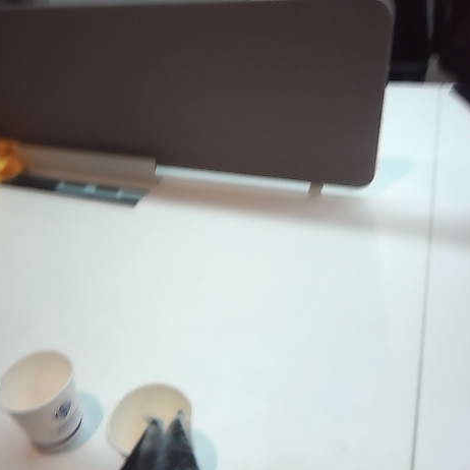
Input: Pulling the white cup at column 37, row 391 toward the side edge of the photo it's closest to: left or right?
a: left
b: right
Output: a
Input: If the camera were level and pointing due south, would the white cup be toward the east or west?
a: west
b: east
Output: b
